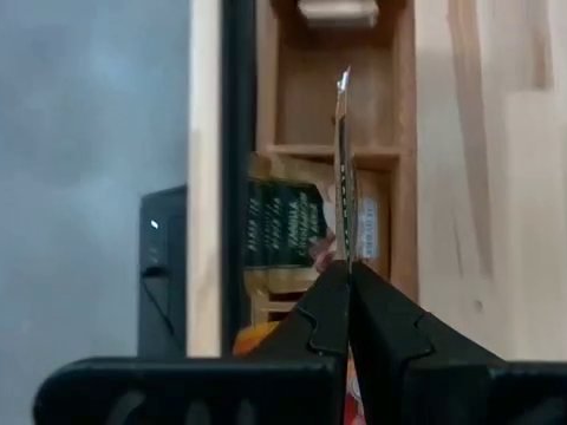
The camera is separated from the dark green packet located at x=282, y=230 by 18 centimeters.
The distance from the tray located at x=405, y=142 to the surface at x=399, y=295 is 12 centimeters.
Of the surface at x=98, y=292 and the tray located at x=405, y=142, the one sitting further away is the surface at x=98, y=292.
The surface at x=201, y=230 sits 24 centimeters from the camera.
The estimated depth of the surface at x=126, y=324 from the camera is 110 centimeters.
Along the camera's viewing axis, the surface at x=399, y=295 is 8 centimeters out.
